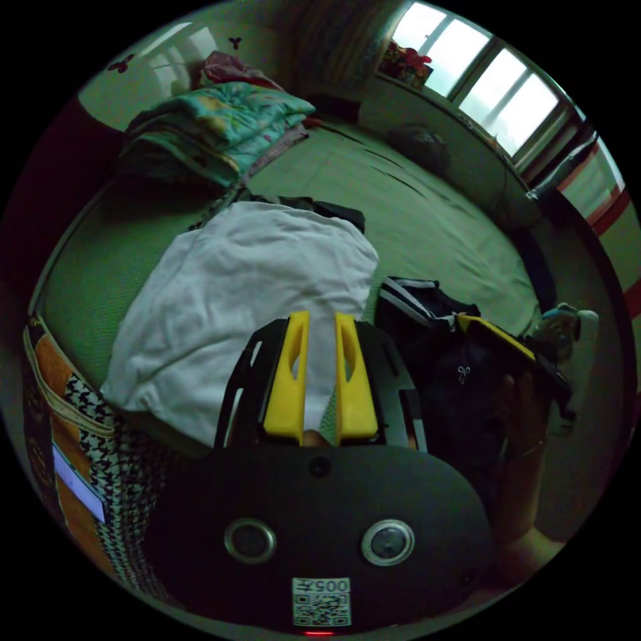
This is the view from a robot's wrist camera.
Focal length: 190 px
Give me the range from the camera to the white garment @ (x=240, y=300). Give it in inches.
10.9
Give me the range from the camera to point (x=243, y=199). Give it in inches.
13.6
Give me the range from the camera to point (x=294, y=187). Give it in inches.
19.1
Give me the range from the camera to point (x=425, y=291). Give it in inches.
16.9
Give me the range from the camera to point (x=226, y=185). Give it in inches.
13.9
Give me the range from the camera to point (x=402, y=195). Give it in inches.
25.5
